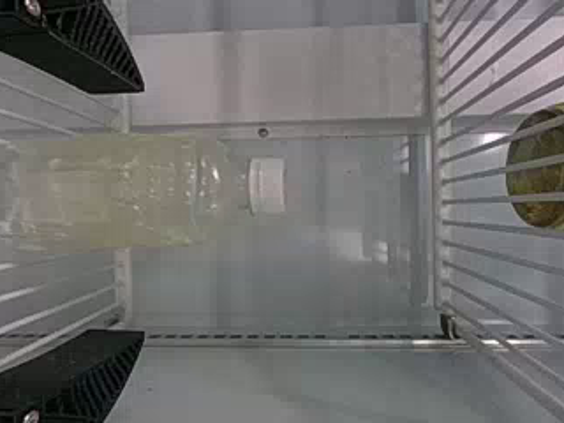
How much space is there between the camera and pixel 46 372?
12.2 cm

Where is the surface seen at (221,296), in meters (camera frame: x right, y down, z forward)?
(-0.056, 0.080, 0.357)

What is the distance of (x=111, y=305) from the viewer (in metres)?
0.334

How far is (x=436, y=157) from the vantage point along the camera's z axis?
1.047 feet

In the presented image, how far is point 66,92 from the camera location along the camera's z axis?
1.127 ft

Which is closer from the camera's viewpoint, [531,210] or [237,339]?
[531,210]

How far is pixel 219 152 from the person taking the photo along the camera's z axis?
0.205 meters

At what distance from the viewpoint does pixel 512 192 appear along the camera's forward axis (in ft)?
0.711

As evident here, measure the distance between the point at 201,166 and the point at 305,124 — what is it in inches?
6.72

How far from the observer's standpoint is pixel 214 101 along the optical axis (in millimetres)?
344

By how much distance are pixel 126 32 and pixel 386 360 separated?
352 mm

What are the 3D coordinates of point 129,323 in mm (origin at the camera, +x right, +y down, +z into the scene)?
(-139, 102, 350)

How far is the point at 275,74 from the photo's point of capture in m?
0.340

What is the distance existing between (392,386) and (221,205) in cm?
15.6

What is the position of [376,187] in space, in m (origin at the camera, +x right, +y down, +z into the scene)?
(0.088, -0.022, 0.355)

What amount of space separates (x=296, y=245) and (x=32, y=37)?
0.885 feet

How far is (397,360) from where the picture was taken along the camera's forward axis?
27.7cm

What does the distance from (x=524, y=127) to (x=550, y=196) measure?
0.156ft

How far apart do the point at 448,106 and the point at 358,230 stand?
0.132m

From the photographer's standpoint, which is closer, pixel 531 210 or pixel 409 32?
pixel 531 210

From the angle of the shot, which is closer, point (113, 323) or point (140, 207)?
point (140, 207)
